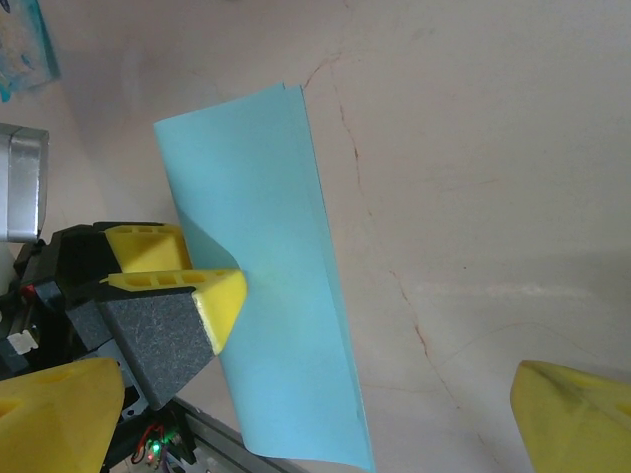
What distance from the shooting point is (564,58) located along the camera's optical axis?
9.5 cm

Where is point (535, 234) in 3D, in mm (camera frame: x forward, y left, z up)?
(113, -63, 1)

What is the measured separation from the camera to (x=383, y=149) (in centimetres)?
13.9

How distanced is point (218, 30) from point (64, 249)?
0.448 ft

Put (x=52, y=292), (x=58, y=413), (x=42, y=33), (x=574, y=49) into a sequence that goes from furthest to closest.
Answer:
(x=42, y=33) > (x=52, y=292) > (x=574, y=49) > (x=58, y=413)

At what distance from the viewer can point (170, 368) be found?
16.6cm

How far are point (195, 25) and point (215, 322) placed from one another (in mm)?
141

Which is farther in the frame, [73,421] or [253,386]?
[253,386]

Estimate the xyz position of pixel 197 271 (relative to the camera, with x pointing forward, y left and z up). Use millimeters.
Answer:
(191, 57, -17)

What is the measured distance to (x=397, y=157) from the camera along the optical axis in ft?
0.45

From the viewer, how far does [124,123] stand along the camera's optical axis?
27.5 centimetres

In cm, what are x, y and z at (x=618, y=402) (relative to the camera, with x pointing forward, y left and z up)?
(7.1, -5.5, -3.0)

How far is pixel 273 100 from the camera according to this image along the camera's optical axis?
6.58 inches

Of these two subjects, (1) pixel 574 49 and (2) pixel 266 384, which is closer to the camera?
(1) pixel 574 49

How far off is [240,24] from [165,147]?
0.272 ft

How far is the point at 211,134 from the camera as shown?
19.4cm

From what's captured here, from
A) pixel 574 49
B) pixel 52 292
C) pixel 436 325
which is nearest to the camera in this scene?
pixel 574 49

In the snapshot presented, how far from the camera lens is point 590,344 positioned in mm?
112

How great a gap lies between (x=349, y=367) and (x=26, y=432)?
144 mm

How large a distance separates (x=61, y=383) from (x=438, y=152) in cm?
11.6

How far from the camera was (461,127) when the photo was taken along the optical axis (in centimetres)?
11.8

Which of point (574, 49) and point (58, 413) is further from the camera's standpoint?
point (574, 49)

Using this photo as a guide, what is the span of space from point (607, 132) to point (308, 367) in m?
0.16
